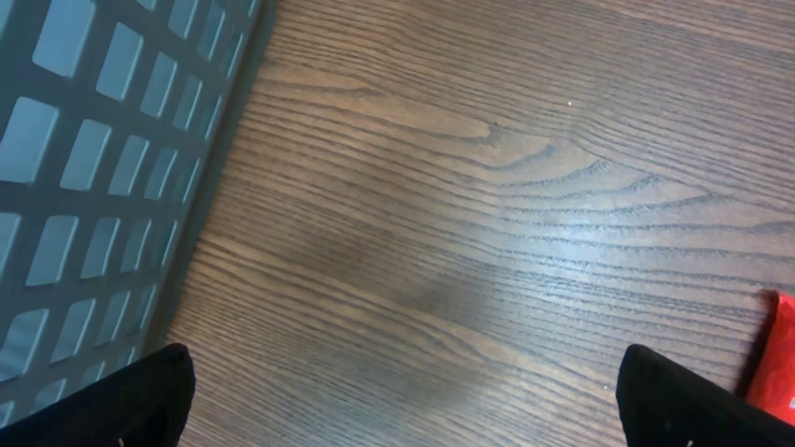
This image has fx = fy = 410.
1. Using the camera on the wrist, should the hand be nudged up or down to point right at the grey basket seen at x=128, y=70?
up
2. For alignment with the crinkled orange plastic packet, what lateral step should the arm take? Give it in centimeters. Roughly is fine. Just the number. Use signs: + is right.
+19
3. find the forward offset of the crinkled orange plastic packet from the fingertips along the gripper's axis
Give it in centimeters. Roughly is fine. Just the number.
8
4. With respect to the gripper, is the grey basket located on the left or on the right?
left
5. What forward distance along the gripper's axis separates the fingertips from the grey basket? Give it in centimeters. Roughly is fine. Just the number.
9
